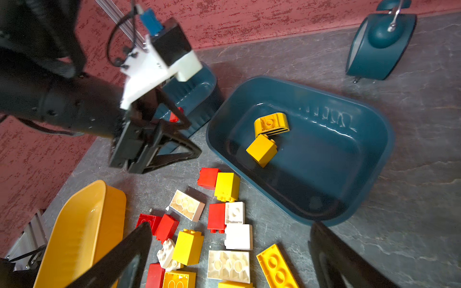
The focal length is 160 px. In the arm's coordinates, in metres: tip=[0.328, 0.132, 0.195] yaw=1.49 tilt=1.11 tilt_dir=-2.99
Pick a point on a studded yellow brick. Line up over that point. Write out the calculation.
Studded yellow brick: at (261, 150)
Where the gripper would land: (279, 245)
Error right in the picture ≈ 0.001 m
Error up in the picture ≈ 0.125 m
Picture right, in the arm's axes = (cos(yaw), sin(yaw)) = (cos(1.49), sin(1.49)) = (0.081, 0.997)
Picture up, in the arm's axes = (-sin(yaw), cos(yaw)) = (-0.997, 0.081)
Move = error right * picture right + error up * picture up = 0.001 * (0.081, 0.997) + 0.125 * (-0.997, 0.081) = (-0.125, 0.011) m
Target = tip + move = (0.328, 0.132) + (-0.125, 0.011) = (0.203, 0.143) m
Length of the move = sqrt((-0.125)^2 + 0.011^2) = 0.125 m
Lined up before moving (within 0.02 m)? 0.125 >= 0.02, so no
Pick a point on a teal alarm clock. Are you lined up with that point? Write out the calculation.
Teal alarm clock: at (385, 32)
Where the gripper would land: (279, 245)
Error right in the picture ≈ 0.193 m
Error up in the picture ≈ 0.214 m
Picture right, in the arm's axes = (cos(yaw), sin(yaw)) = (cos(1.49), sin(1.49)) = (0.081, 0.997)
Picture up, in the arm's axes = (-sin(yaw), cos(yaw)) = (-0.997, 0.081)
Move = error right * picture right + error up * picture up = 0.193 * (0.081, 0.997) + 0.214 * (-0.997, 0.081) = (-0.198, 0.210) m
Target = tip + move = (0.328, 0.132) + (-0.198, 0.210) = (0.130, 0.342) m
Length of the move = sqrt((-0.198)^2 + 0.210^2) = 0.289 m
Lined up (within 0.02 m)? 0.289 >= 0.02, so no
